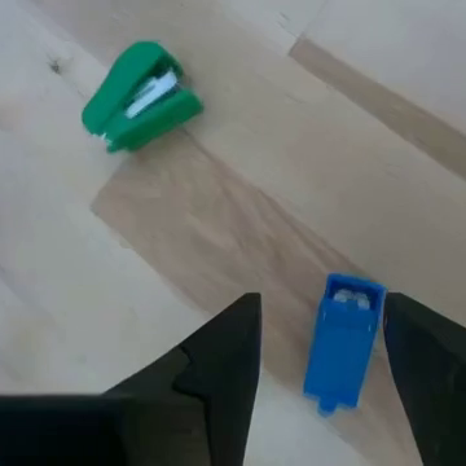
Input: To correct an aim that landed on the small blue rectangular stapler @ (355, 295) when the green rectangular stapler @ (143, 102) was the target, which way in the image should it move, left or right?
Output: Left.
Input: If a text caption were centered exactly between the small blue rectangular stapler @ (355, 295) and the green rectangular stapler @ (143, 102), on which side of the caption would the green rectangular stapler @ (143, 102) be: right or left?
Output: Left.
